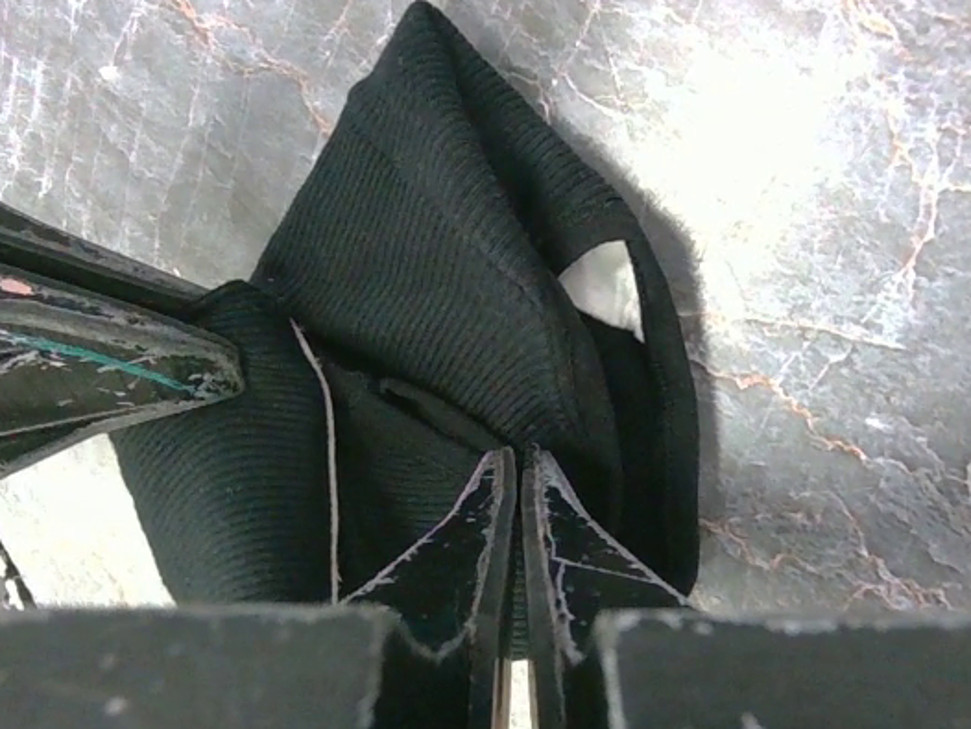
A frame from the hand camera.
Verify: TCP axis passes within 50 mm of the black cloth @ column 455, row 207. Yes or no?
yes
